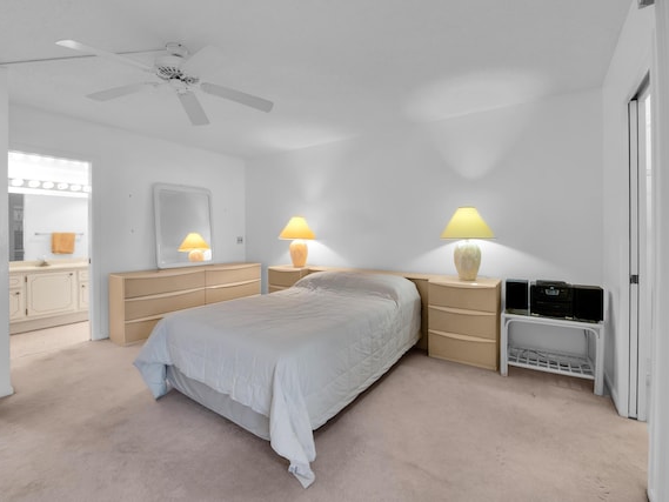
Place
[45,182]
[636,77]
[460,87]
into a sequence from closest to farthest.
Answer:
1. [636,77]
2. [460,87]
3. [45,182]

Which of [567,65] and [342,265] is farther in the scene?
[342,265]

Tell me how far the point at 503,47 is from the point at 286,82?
1.61m

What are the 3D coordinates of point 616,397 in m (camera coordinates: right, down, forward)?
(1.92, 1.00, 2.06)

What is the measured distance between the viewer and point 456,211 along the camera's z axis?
3019mm

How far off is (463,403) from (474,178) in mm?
2123

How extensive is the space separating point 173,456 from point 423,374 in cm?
187

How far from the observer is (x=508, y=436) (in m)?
1.80

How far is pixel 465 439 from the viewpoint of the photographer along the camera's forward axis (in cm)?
179

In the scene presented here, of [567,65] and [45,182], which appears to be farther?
[45,182]

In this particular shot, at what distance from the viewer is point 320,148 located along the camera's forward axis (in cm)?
425

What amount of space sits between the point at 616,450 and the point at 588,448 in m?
0.14

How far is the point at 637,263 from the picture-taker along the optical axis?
1881mm

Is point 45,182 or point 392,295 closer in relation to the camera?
point 392,295

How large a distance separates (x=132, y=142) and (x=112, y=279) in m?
1.66

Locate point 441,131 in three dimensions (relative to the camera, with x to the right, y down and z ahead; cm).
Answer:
(115, -128, 331)

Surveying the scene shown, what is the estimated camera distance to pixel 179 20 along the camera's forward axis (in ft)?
6.02

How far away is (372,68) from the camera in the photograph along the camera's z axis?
2.34 metres

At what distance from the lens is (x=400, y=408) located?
6.97 ft

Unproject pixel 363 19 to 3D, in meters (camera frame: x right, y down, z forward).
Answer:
(0.17, -1.34, 1.80)

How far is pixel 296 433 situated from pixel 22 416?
1.92 meters

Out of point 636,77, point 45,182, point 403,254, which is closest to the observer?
point 636,77

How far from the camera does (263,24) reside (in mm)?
1864
